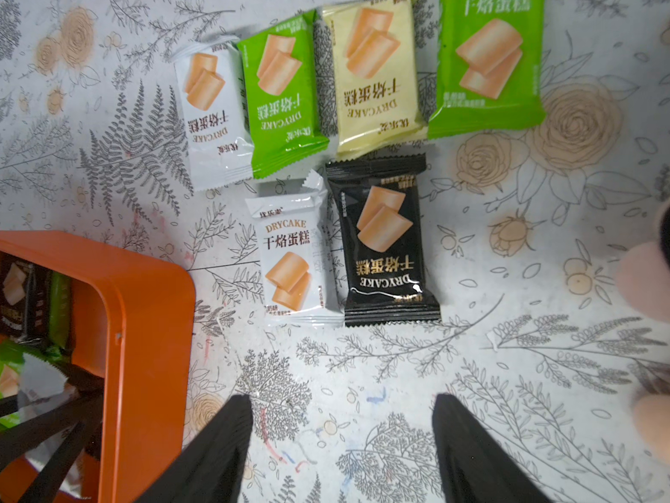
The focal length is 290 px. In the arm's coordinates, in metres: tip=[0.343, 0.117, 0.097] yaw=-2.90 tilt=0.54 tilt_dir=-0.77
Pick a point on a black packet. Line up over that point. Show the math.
Black packet: at (390, 295)
Where the gripper would land: (385, 335)
Error right in the image ~ 0.005 m
Error up in the image ~ 0.025 m
Image right, in the arm's axes = (cos(yaw), sin(yaw)) = (cos(-2.90), sin(-2.90)) = (-0.971, -0.239)
Image up, in the arm's axes = (-sin(yaw), cos(yaw)) = (0.239, -0.971)
Move = error right * image right + error up * image up = 0.005 * (-0.971, -0.239) + 0.025 * (0.239, -0.971) = (0.001, -0.025) m
Goal = tip + move = (0.343, 0.117) + (0.001, -0.025) = (0.344, 0.092) m
Distance to move = sqrt(0.001**2 + (-0.025)**2) = 0.025 m
Lined up before the move (within 0.02 m)? 0.025 >= 0.02, so no
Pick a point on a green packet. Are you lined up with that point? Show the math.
Green packet: at (489, 54)
Where the gripper would land: (385, 335)
Error right in the image ~ 0.051 m
Error up in the image ~ 0.132 m
Image right, in the arm's axes = (cos(yaw), sin(yaw)) = (cos(-2.90), sin(-2.90)) = (-0.971, -0.239)
Image up, in the arm's axes = (-sin(yaw), cos(yaw)) = (0.239, -0.971)
Move = error right * image right + error up * image up = 0.051 * (-0.971, -0.239) + 0.132 * (0.239, -0.971) = (-0.018, -0.140) m
Goal = tip + move = (0.343, 0.117) + (-0.018, -0.140) = (0.325, -0.023) m
Distance to move = sqrt((-0.018)**2 + (-0.140)**2) = 0.141 m
Lined up (within 0.02 m)? 0.141 >= 0.02, so no
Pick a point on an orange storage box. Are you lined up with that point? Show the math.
Orange storage box: at (133, 293)
Where the gripper would land: (385, 335)
Error right in the image ~ -0.146 m
Error up in the image ~ 0.022 m
Image right, in the arm's axes = (cos(yaw), sin(yaw)) = (cos(-2.90), sin(-2.90)) = (-0.971, -0.239)
Image up, in the arm's axes = (-sin(yaw), cos(yaw)) = (0.239, -0.971)
Move = error right * image right + error up * image up = -0.146 * (-0.971, -0.239) + 0.022 * (0.239, -0.971) = (0.147, 0.014) m
Goal = tip + move = (0.343, 0.117) + (0.147, 0.014) = (0.490, 0.131) m
Distance to move = sqrt(0.147**2 + 0.014**2) = 0.148 m
Lined up (within 0.02 m)? 0.148 >= 0.02, so no
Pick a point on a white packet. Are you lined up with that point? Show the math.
White packet: at (287, 217)
Where the gripper would land: (385, 335)
Error right in the image ~ -0.056 m
Error up in the image ~ 0.065 m
Image right, in the arm's axes = (cos(yaw), sin(yaw)) = (cos(-2.90), sin(-2.90)) = (-0.971, -0.239)
Image up, in the arm's axes = (-sin(yaw), cos(yaw)) = (0.239, -0.971)
Move = error right * image right + error up * image up = -0.056 * (-0.971, -0.239) + 0.065 * (0.239, -0.971) = (0.070, -0.050) m
Goal = tip + move = (0.343, 0.117) + (0.070, -0.050) = (0.413, 0.067) m
Distance to move = sqrt(0.070**2 + (-0.050)**2) = 0.086 m
Lined up (within 0.02 m)? 0.086 >= 0.02, so no
